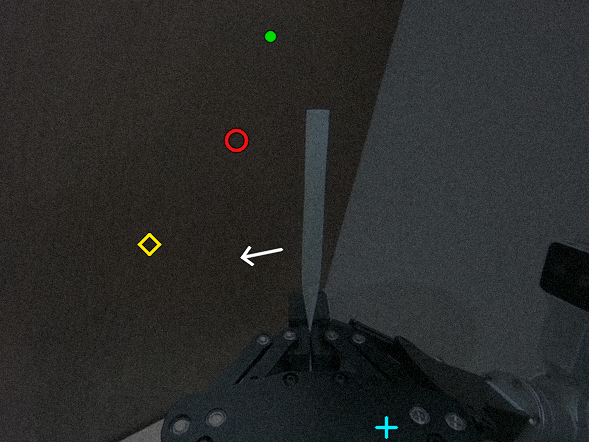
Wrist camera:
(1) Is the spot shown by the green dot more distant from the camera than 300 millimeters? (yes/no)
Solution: yes
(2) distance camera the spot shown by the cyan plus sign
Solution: The spot shown by the cyan plus sign lies at roughly 123 millimeters from the camera.
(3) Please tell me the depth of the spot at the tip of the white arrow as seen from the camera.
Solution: In this image, the depth of the spot at the tip of the white arrow is roughly 575 millimeters.
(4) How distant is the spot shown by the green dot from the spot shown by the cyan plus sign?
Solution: Measured in 3D, the distance from the spot shown by the cyan plus sign to the spot shown by the green dot is 485 millimeters.
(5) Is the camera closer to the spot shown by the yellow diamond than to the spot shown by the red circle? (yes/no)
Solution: yes
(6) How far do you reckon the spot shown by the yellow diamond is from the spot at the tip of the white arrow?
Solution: The straight-line distance between the spot shown by the yellow diamond and the spot at the tip of the white arrow is 181 millimeters.
